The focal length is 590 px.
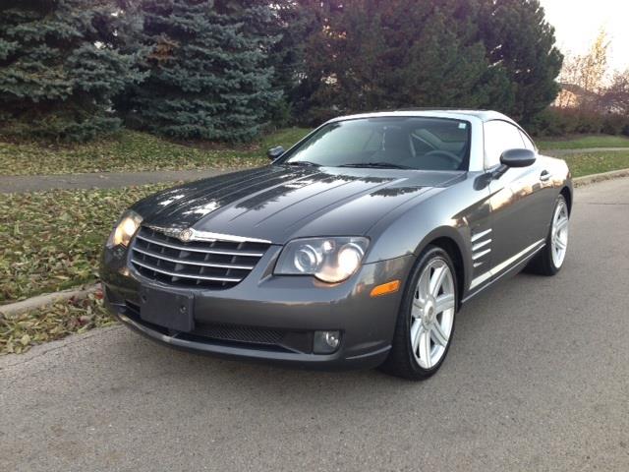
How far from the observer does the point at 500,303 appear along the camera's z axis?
4578mm

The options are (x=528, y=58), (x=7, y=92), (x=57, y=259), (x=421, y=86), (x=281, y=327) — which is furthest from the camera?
(x=528, y=58)

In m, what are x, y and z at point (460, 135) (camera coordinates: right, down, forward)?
(1.04, -0.72, 4.18)

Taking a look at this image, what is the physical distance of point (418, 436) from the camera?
2688mm

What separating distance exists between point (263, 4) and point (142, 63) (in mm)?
4080

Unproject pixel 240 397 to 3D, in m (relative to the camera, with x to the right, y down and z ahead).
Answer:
(-0.38, 0.84, 3.04)

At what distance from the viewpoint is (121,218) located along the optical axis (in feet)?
11.9

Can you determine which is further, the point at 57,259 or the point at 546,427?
the point at 57,259

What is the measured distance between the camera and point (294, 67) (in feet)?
63.6

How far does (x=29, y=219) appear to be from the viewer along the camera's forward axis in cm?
622

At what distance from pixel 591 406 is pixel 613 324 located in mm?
1343

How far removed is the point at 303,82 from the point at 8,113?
11.3 meters

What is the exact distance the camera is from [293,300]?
106 inches

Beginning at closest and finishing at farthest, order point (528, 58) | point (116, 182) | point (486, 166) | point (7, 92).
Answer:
1. point (486, 166)
2. point (116, 182)
3. point (7, 92)
4. point (528, 58)

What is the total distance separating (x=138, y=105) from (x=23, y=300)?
12880 millimetres

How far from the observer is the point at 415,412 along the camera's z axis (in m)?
2.89

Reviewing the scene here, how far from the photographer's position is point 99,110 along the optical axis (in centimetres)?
1334

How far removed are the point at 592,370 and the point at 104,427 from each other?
2658 millimetres

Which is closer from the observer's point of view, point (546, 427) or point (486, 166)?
point (546, 427)

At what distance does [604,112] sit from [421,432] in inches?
1694

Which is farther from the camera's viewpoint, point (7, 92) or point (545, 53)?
point (545, 53)

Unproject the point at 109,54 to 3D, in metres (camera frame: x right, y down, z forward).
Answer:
(-4.31, -3.82, 12.33)

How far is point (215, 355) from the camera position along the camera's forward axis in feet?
9.27
